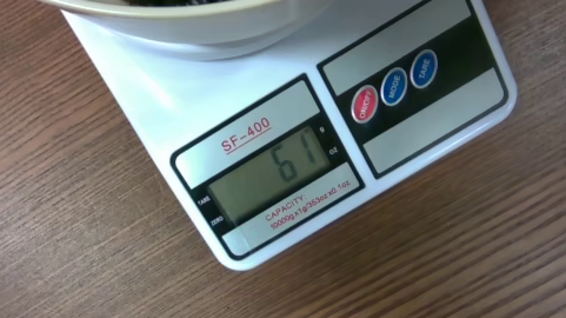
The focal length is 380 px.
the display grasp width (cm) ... 1.9
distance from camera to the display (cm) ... 16.4
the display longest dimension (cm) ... 5.0
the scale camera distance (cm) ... 16.1
